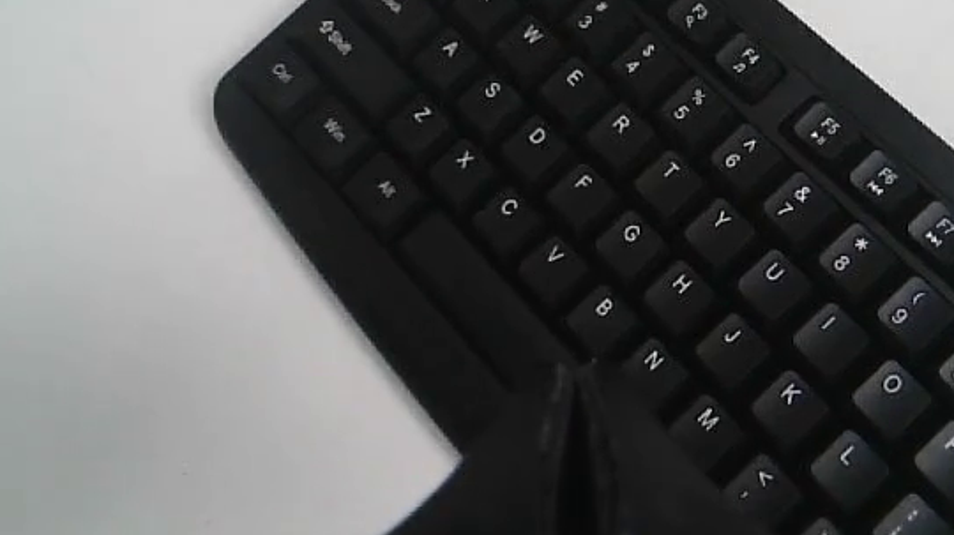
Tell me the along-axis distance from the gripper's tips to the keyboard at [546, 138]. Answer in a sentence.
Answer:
The fingertips would come level with the keyboard after a forward move of 130 millimeters.
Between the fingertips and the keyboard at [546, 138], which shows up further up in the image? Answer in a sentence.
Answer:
The keyboard at [546, 138] is further up in the image.
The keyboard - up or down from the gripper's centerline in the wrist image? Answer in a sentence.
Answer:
For pointing at the keyboard, the required shift in the wrist image is up.
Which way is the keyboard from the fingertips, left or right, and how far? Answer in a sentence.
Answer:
The left/right gap between the gripper fingers and the keyboard measures 4 millimeters to the left.
